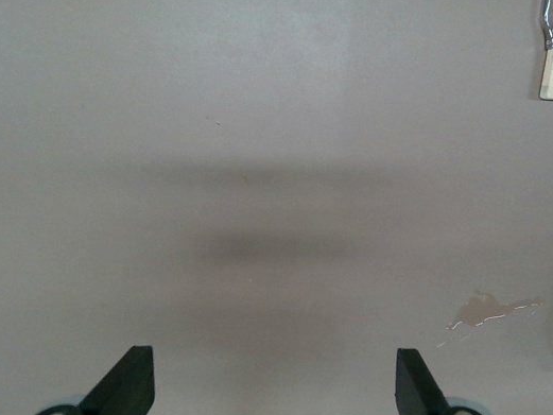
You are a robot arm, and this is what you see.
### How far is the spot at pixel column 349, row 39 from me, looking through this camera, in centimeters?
48.6 cm

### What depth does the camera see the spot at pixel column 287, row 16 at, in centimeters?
48.0 cm

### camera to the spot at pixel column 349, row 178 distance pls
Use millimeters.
533 mm

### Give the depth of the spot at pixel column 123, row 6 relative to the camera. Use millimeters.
480 mm

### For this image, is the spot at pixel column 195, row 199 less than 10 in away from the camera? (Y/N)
N

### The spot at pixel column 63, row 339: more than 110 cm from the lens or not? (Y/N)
N

